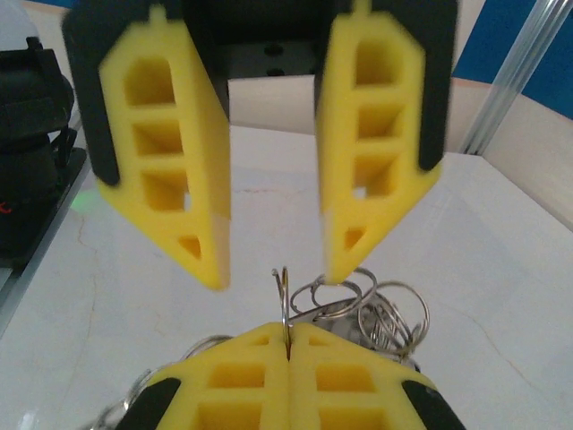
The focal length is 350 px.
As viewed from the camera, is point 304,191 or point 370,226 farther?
point 304,191

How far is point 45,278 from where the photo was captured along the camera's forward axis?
292mm

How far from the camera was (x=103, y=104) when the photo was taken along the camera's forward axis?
0.247 ft

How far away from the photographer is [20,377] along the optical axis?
0.751 feet

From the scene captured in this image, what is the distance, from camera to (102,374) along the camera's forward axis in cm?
24.0

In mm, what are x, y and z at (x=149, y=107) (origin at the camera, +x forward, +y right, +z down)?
(76, -29, -23)

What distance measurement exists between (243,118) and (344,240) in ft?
2.02

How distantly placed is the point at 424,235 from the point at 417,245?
28 mm

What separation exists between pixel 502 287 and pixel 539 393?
131 mm

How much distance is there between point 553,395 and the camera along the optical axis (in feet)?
0.98

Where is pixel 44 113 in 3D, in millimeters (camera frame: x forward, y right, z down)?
(296, -205, -87)

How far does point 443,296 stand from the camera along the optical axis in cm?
37.1

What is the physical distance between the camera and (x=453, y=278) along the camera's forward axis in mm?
397

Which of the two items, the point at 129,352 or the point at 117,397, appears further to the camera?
the point at 129,352

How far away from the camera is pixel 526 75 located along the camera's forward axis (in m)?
0.68

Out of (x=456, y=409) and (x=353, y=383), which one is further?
(x=456, y=409)

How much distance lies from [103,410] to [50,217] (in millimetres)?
205
